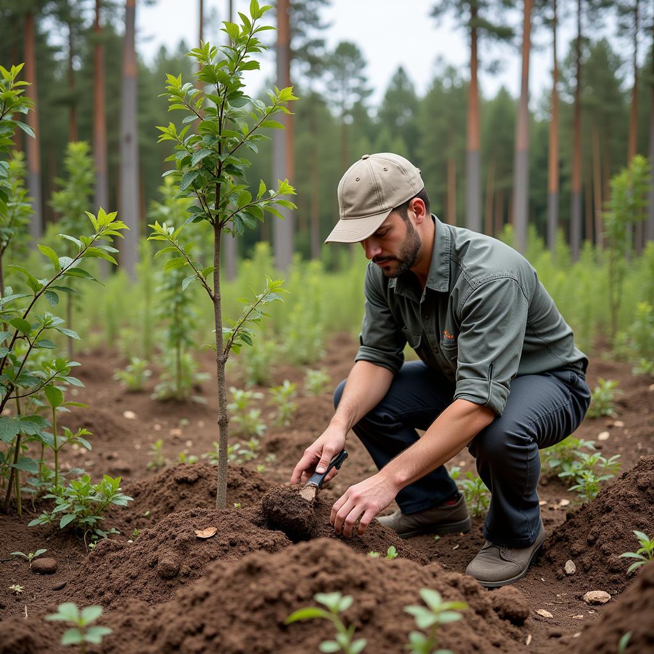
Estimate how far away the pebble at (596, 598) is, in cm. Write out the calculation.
Opposite edges: (582, 597), (611, 597)
Real size ≈ 11.2 cm
Apparent size = 611 − 582 = 29 px
Focal length ≈ 580 px
Distance = focal length × real size / apparent size = 580 × 11.2 / 29 = 224.0 cm
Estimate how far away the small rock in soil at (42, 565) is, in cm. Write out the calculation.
Opposite edges: (30, 565), (57, 565)
Real size ≈ 11.6 cm
Apparent size = 57 − 30 = 27 px
Distance = focal length × real size / apparent size = 580 × 11.6 / 27 = 249.2 cm
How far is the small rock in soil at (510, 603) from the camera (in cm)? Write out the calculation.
Opposite edges: (491, 605), (529, 605)
Real size ≈ 12.7 cm
Apparent size = 529 − 491 = 38 px
Distance = focal length × real size / apparent size = 580 × 12.7 / 38 = 193.8 cm
